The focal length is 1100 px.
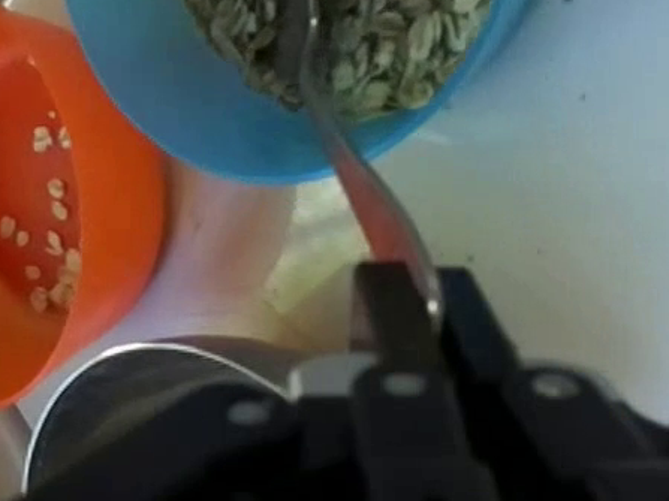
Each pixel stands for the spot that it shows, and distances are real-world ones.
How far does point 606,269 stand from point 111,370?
11.8 cm

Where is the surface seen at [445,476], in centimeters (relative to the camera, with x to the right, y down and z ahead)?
(1.0, 2.1, 10.5)

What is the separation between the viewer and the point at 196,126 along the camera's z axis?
0.258 meters

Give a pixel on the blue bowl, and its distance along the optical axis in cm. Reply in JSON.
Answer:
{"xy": [132, 0], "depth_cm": 26.5}

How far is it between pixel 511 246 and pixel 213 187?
0.088 meters

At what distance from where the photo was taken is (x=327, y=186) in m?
0.288

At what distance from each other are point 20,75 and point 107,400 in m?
0.116

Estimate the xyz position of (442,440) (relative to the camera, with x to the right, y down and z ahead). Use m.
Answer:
(0.011, 0.020, 0.116)

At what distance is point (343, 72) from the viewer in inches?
10.05

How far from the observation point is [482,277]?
0.270 meters

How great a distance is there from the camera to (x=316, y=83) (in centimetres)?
24.7

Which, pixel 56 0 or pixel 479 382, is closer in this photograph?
pixel 479 382

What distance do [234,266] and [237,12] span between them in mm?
76

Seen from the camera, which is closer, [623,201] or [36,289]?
[623,201]

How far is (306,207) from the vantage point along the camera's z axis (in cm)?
29.3

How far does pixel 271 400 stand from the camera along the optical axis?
123 mm

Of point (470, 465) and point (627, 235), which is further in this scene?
point (627, 235)

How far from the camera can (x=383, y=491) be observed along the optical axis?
10.2 cm
